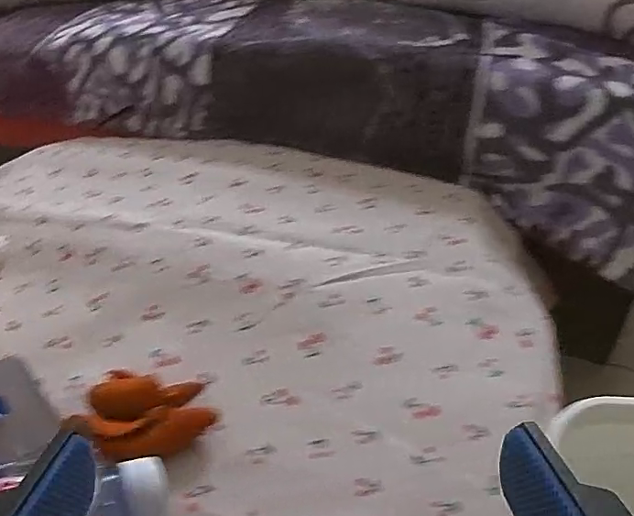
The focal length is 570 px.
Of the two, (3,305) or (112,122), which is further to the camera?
(112,122)

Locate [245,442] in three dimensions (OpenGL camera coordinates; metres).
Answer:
(-0.037, -0.096, -0.283)

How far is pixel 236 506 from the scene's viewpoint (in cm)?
25.4

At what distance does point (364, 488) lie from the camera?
0.258 m

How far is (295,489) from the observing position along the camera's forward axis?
26.0 cm

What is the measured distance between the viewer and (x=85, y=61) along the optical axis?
0.625 meters

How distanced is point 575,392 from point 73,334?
54.5cm

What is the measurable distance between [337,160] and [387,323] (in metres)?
0.212

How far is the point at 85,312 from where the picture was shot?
1.187 feet

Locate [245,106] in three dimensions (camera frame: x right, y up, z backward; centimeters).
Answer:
(-7.1, 15.4, -55.9)

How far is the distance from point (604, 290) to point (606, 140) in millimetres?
206

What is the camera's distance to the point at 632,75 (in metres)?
0.458

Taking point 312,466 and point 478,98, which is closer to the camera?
point 312,466

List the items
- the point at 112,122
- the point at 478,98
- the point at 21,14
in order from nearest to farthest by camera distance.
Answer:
1. the point at 478,98
2. the point at 112,122
3. the point at 21,14

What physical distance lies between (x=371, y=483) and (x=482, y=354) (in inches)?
4.22

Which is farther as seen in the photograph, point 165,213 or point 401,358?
point 165,213

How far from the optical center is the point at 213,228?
41.5 centimetres

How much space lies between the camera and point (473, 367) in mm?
313

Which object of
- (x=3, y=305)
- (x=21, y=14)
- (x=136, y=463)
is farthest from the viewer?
(x=21, y=14)

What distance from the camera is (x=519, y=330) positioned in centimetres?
33.6

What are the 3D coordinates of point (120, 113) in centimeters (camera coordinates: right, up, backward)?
(-23.3, 17.5, -63.3)

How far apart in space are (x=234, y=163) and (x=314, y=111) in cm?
9.8

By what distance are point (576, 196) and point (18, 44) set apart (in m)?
0.730
